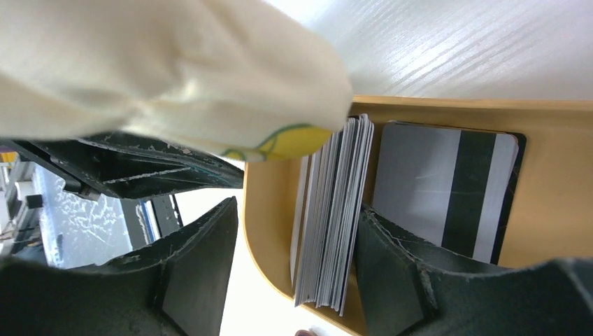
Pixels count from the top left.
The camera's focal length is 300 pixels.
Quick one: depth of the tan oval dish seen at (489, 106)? 0.101 m
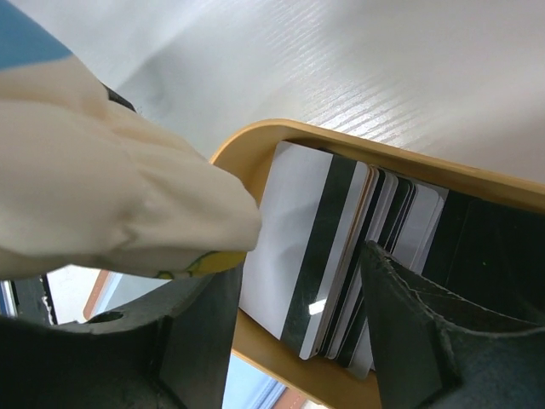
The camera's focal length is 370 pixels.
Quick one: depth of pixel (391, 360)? 0.093 m
